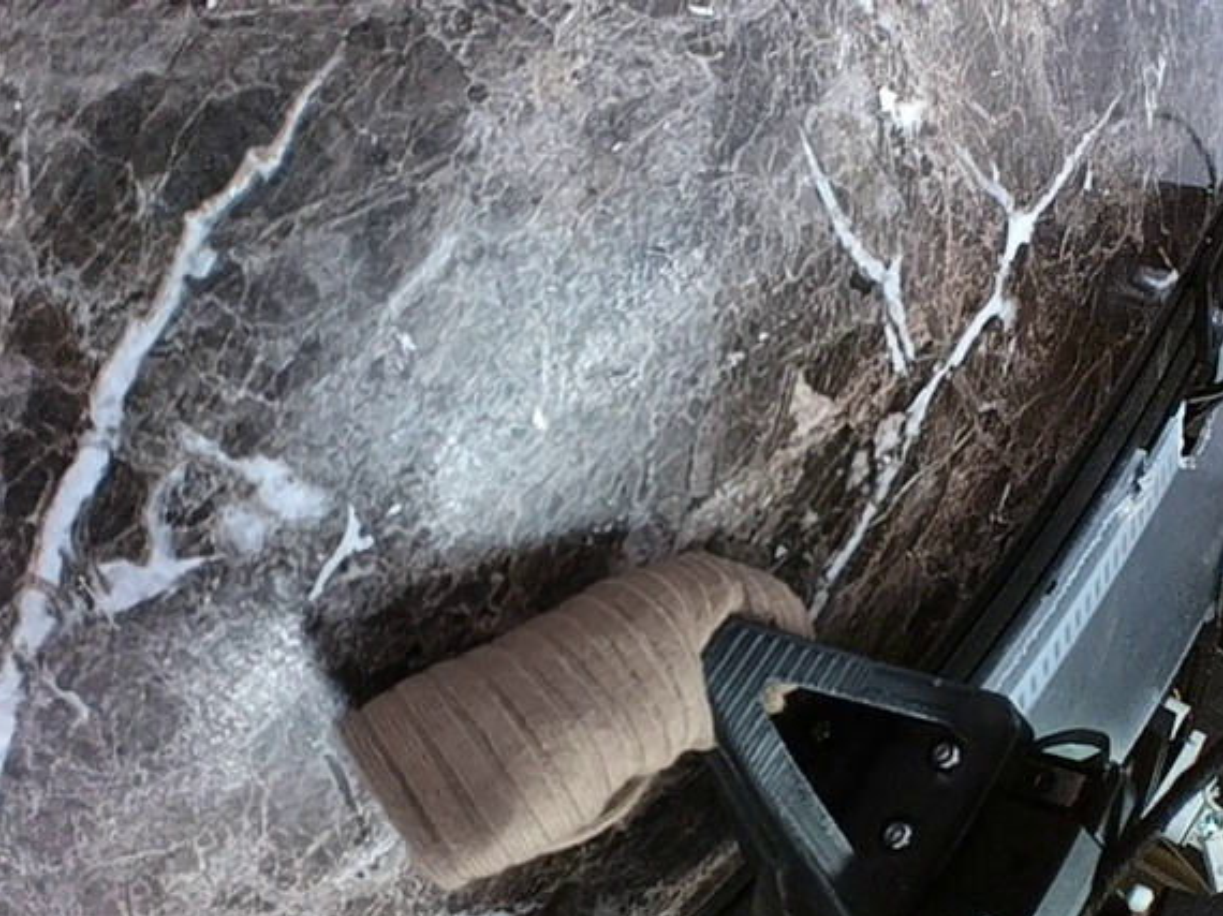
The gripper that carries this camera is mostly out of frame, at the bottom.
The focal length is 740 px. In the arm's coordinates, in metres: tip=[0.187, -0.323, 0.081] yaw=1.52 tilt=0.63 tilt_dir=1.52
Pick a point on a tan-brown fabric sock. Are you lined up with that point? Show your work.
Tan-brown fabric sock: pixel (516, 749)
Going straight down, the gripper lands at: (557, 774)
Gap right in the image: about -0.005 m
Gap up in the image: about 0.005 m
Image right, in the arm's axes = (cos(yaw), sin(yaw)) = (cos(1.52), sin(1.52)) = (0.051, 0.999)
Image up, in the arm's axes = (-sin(yaw), cos(yaw)) = (-0.999, 0.051)
Move = gap right * image right + gap up * image up = -0.005 * (0.051, 0.999) + 0.005 * (-0.999, 0.051) = (-0.005, -0.005) m
Goal = tip + move = (0.187, -0.323) + (-0.005, -0.005) = (0.182, -0.328) m
Length of the move = sqrt((-0.005)^2 + (-0.005)^2) = 0.007 m
Lined up (within 0.02 m)? 0.007 < 0.02, so yes
